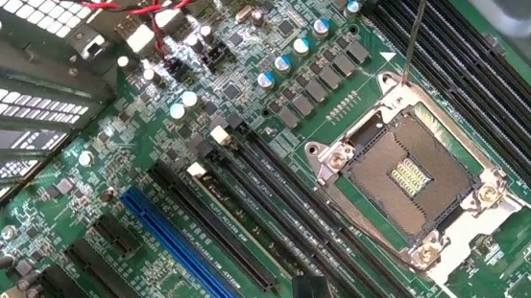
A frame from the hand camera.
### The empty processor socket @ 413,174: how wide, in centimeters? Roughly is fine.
7

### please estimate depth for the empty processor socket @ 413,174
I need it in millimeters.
209

